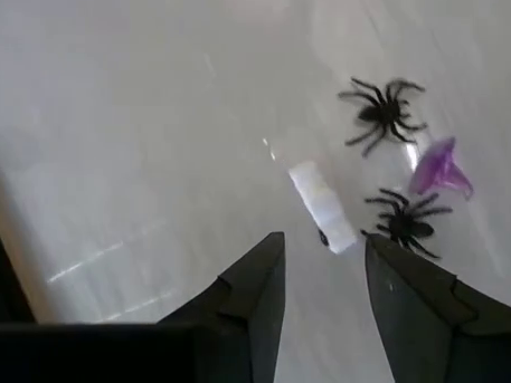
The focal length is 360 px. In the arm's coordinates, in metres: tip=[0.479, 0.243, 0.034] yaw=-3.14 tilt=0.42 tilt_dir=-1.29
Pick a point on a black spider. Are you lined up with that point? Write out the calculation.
Black spider: pixel (384, 114)
Spot straight below the gripper: (330, 239)
Gap right in the picture ≈ 0.021 m
Gap up in the picture ≈ 0.048 m
Picture right, in the arm's axes = (cos(yaw), sin(yaw)) = (cos(-3.14), sin(-3.14)) = (-1.000, -0.002)
Picture up, in the arm's axes = (-sin(yaw), cos(yaw)) = (0.002, -1.000)
Move = gap right × picture right + gap up × picture up = 0.021 × (-1.000, -0.002) + 0.048 × (0.002, -1.000) = (-0.021, -0.048) m
Goal = tip + move = (0.479, 0.243) + (-0.021, -0.048) = (0.458, 0.195) m
Distance to move = √((-0.021)² + (-0.048)²) = 0.052 m
Lined up (within 0.02 m)? 0.052 ≥ 0.02, so no
